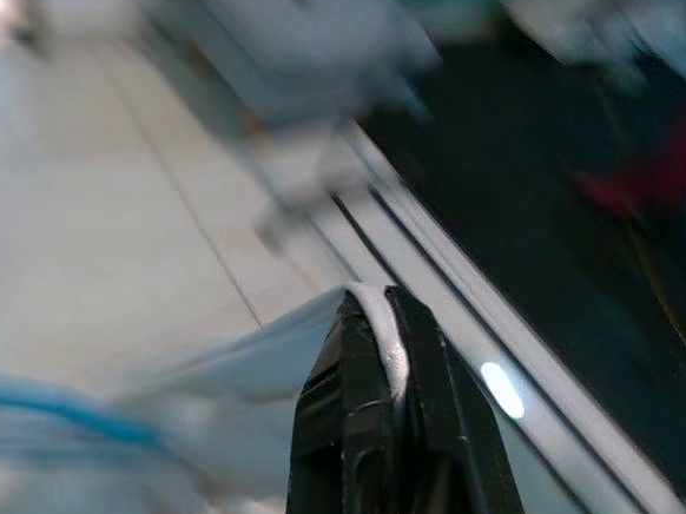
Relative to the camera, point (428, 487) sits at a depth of 65 millimeters.
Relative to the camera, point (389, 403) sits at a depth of 70 millimeters.
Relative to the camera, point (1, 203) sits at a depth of 864 millimeters.
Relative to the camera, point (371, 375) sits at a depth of 74 millimeters.
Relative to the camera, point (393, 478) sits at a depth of 67 millimeters.
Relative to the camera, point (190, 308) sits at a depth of 880 millimeters.
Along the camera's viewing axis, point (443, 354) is 81 millimeters out.
